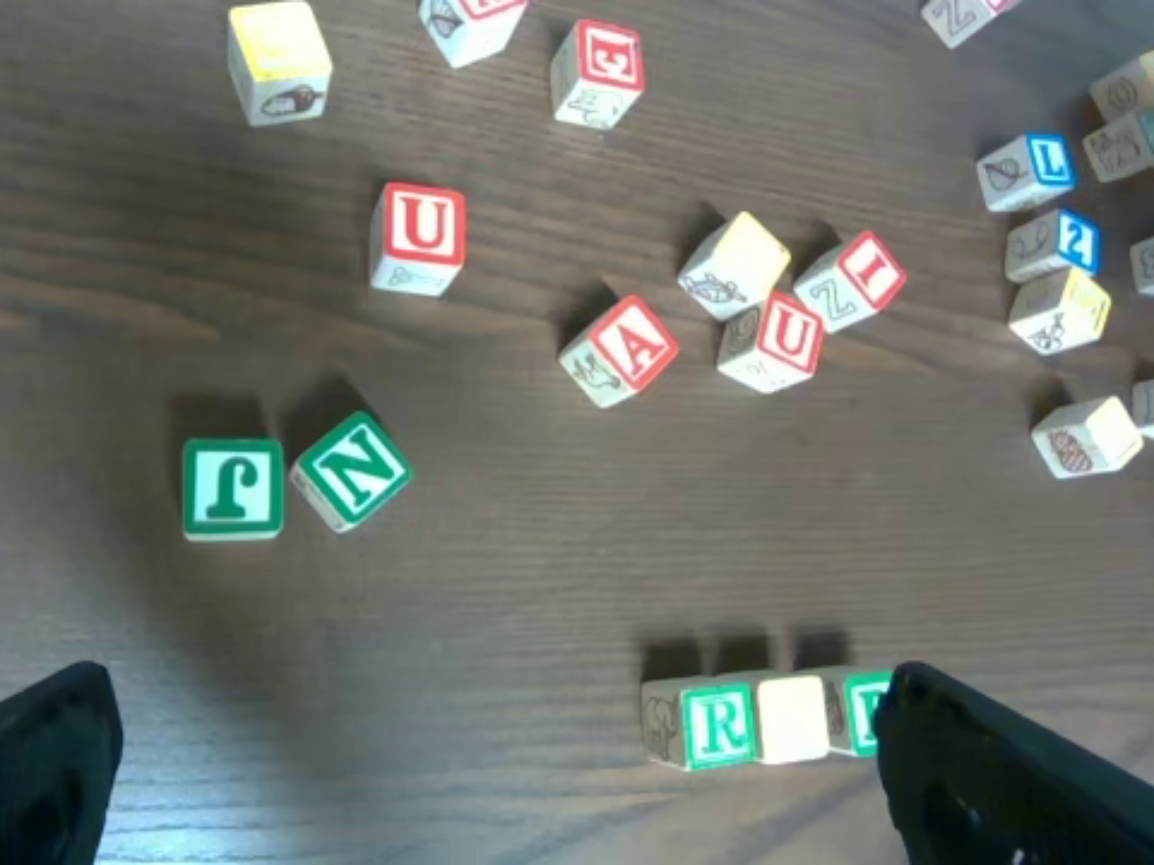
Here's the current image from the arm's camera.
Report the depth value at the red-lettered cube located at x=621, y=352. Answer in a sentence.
From where the picture was taken, the red-lettered cube located at x=621, y=352 is about 30.2 centimeters away.
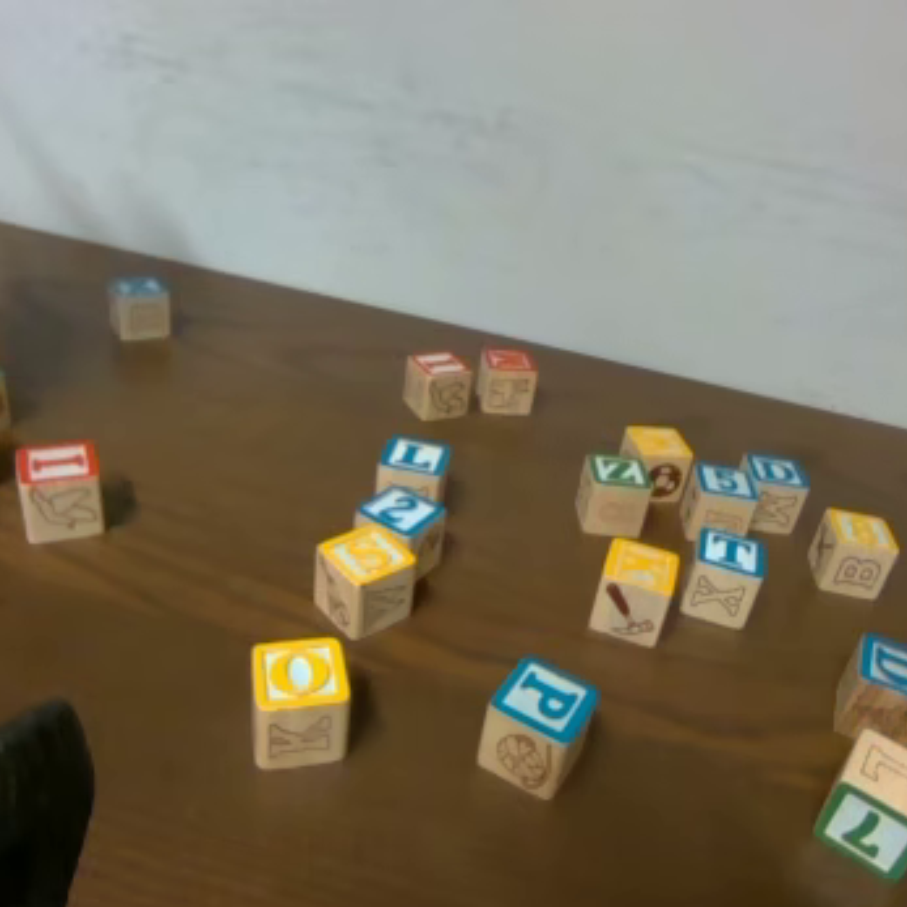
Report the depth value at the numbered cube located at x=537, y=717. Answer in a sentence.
From where the picture was taken, the numbered cube located at x=537, y=717 is about 27.8 centimeters away.
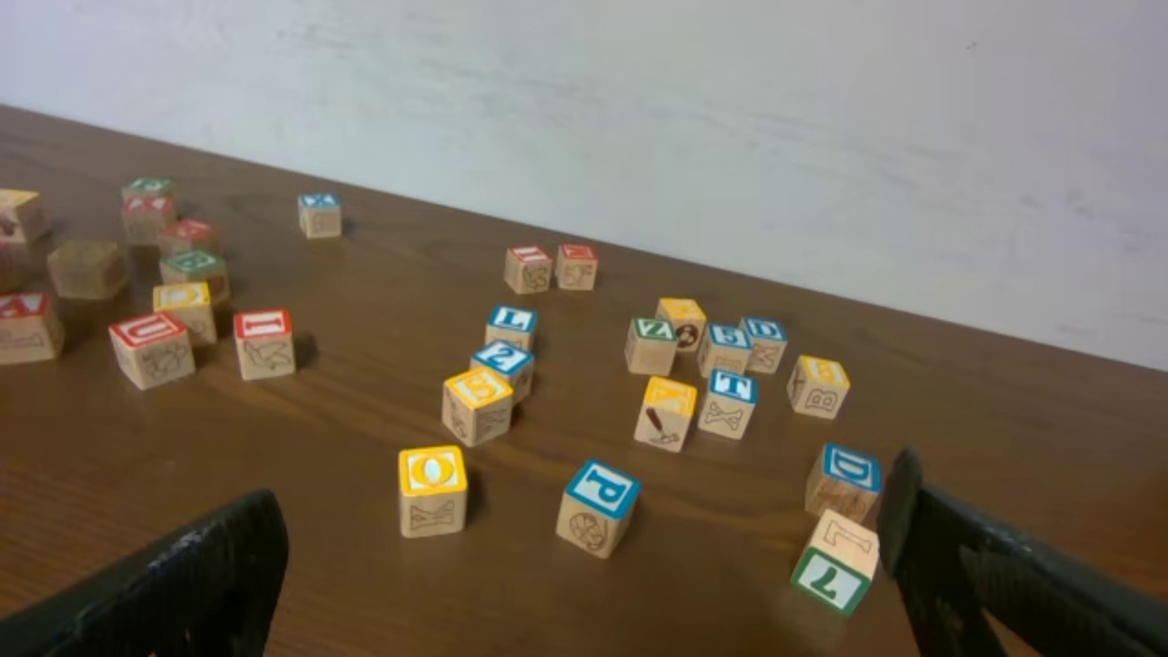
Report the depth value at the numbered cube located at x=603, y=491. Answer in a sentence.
From where the picture was taken, the numbered cube located at x=603, y=491 is about 28.3 centimeters away.
